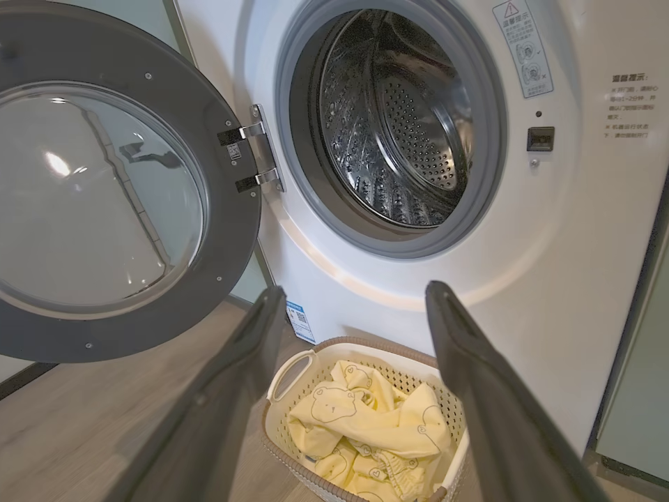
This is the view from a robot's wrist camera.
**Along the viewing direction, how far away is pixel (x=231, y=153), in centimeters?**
55.9 cm or so.

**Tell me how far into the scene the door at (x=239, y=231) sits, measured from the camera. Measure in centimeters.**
59.5 cm, roughly.

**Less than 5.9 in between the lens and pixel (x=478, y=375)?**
yes

